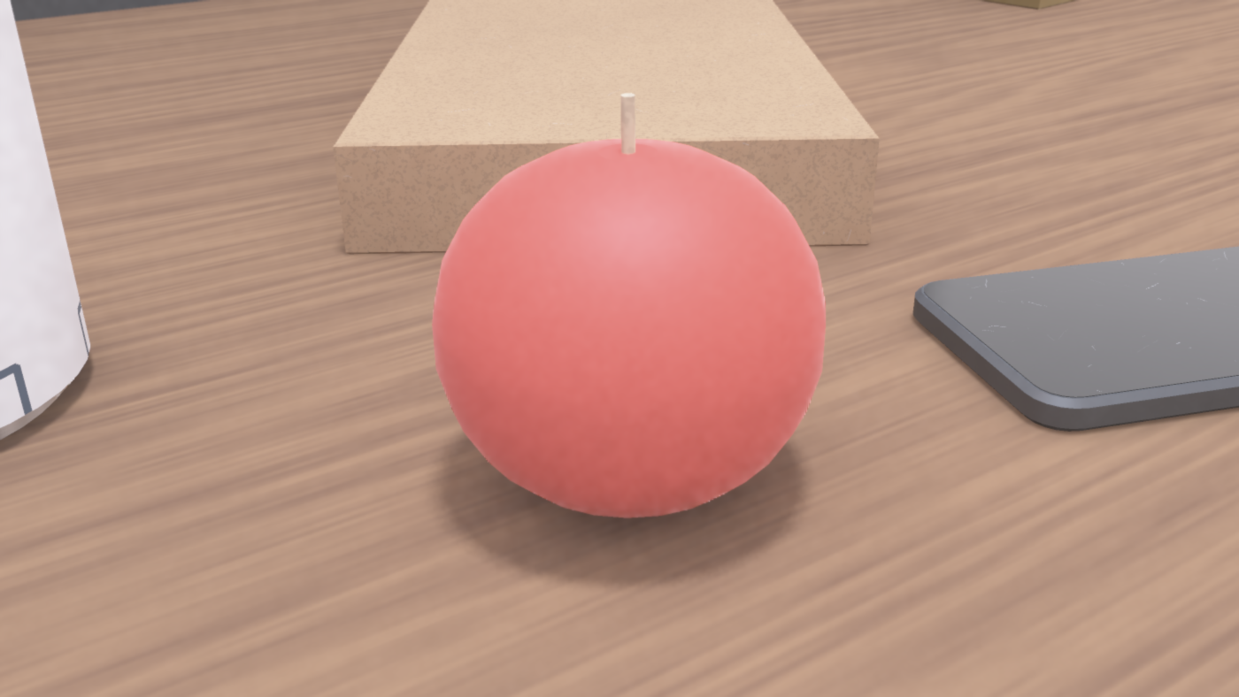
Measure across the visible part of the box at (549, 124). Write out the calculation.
Physical size ≈ 15.4 cm
Edge pixels: (345, 128), (863, 119)
Apparent size = √((863 − 345)² + (128 − 119)²) = 518 px
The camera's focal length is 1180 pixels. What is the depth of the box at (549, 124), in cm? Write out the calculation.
Distance = focal length × physical size ÷ apparent size = 1180 × 15.4 ÷ 518 = 35.1 cm
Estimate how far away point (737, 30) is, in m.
0.467
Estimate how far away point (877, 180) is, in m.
0.405
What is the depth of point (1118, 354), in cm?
26.8
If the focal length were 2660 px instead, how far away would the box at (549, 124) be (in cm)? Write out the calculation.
Distance = focal length × physical size ÷ apparent size = 2660 × 15.4 ÷ 518 = 79.1 cm
